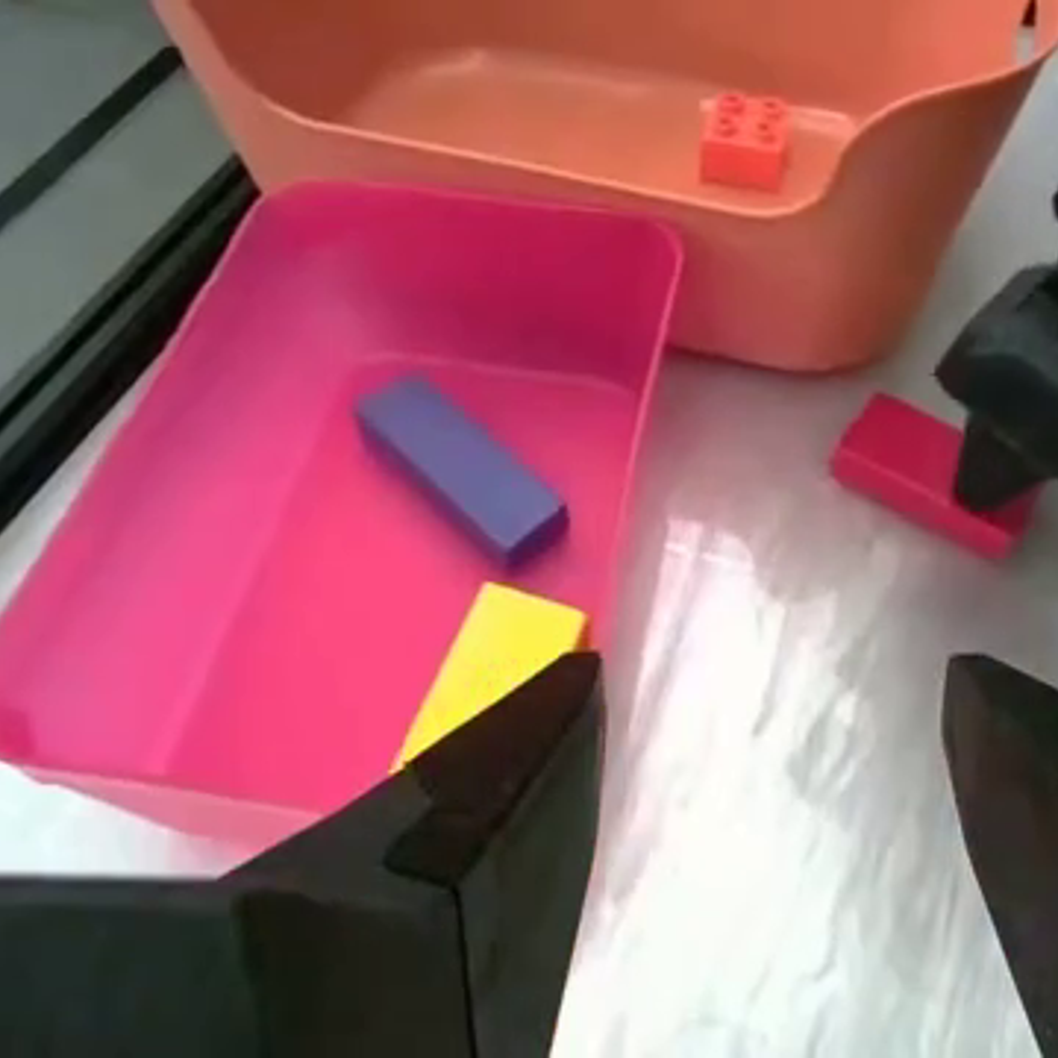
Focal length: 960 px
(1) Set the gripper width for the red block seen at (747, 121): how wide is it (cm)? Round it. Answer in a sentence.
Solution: From the image, the width of the red block seen at (747, 121) is estimated at 3 cm.
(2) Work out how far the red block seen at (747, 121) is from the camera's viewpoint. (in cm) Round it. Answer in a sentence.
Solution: From the lens, the red block seen at (747, 121) is about 38 cm away.
